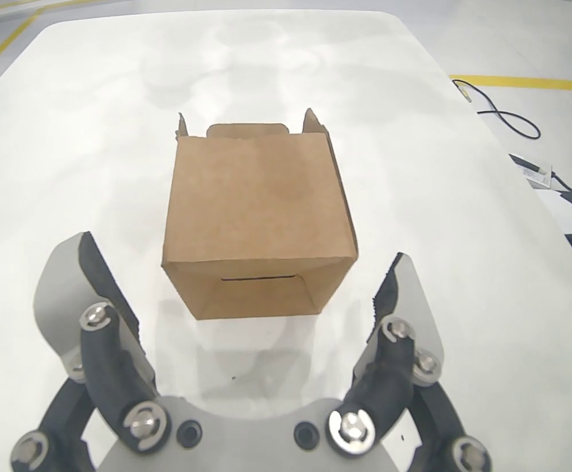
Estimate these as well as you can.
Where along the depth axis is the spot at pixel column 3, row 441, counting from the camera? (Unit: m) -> around 0.119 m
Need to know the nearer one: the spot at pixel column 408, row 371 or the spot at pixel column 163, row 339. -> the spot at pixel column 408, row 371
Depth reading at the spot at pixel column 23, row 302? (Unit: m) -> around 0.161 m
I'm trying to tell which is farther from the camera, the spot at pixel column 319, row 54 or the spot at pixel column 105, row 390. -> the spot at pixel column 319, row 54
